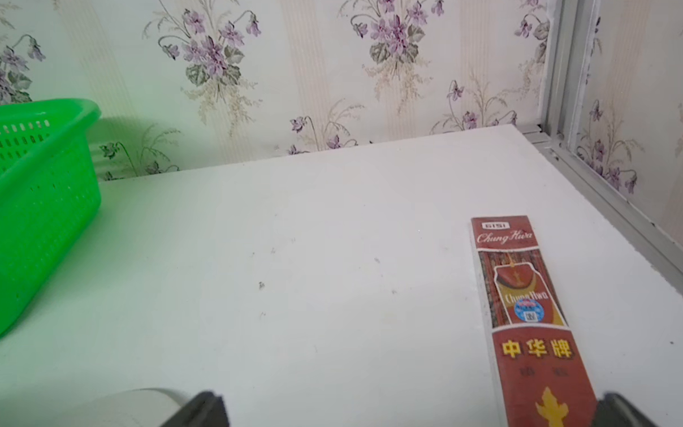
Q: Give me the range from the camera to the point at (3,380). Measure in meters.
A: 0.286 m.
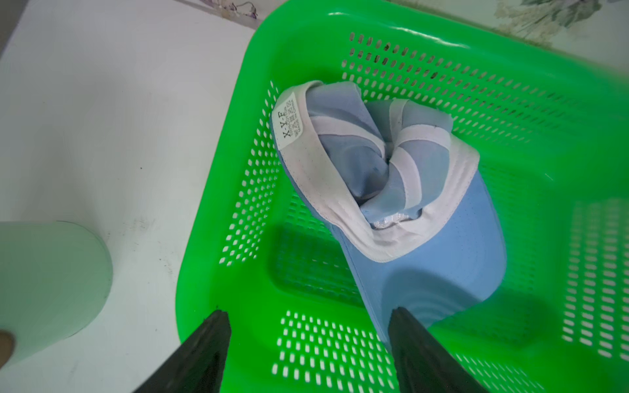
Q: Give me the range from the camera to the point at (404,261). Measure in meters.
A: 0.226 m.
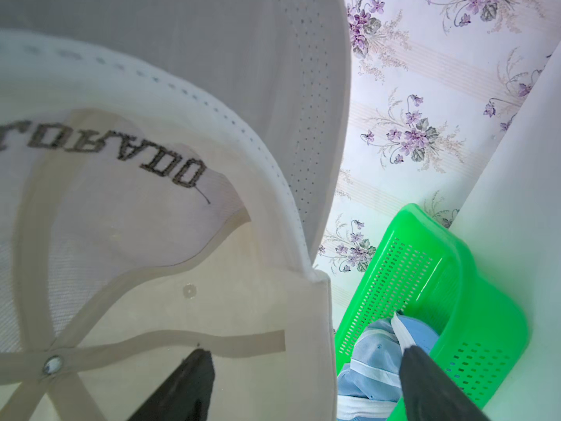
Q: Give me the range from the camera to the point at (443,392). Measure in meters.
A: 0.066 m.
